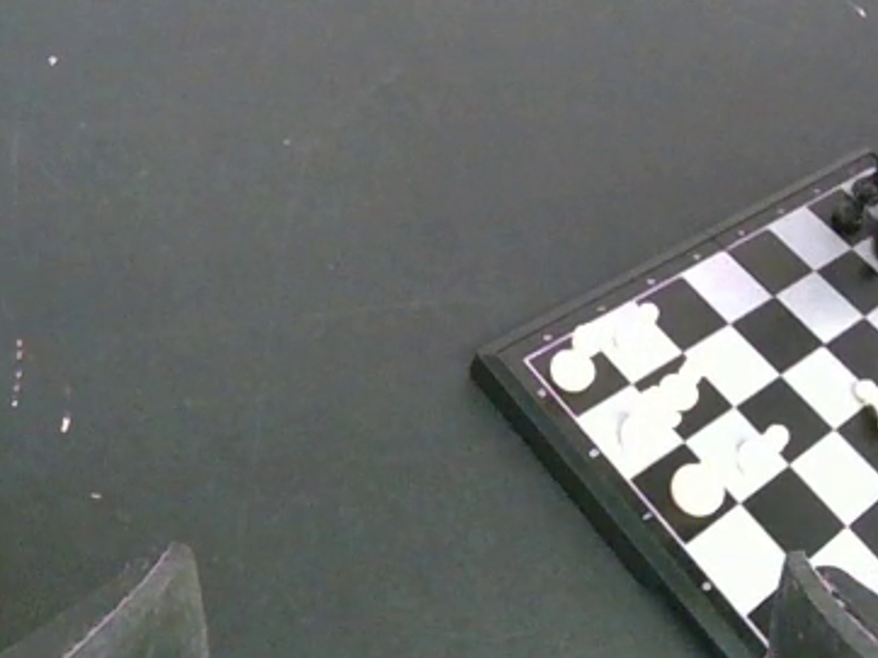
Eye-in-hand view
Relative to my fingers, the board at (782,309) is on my right.
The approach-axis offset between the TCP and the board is 31.8 cm.
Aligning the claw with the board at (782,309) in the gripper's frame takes 13.0 cm to the right and 12.6 cm down.
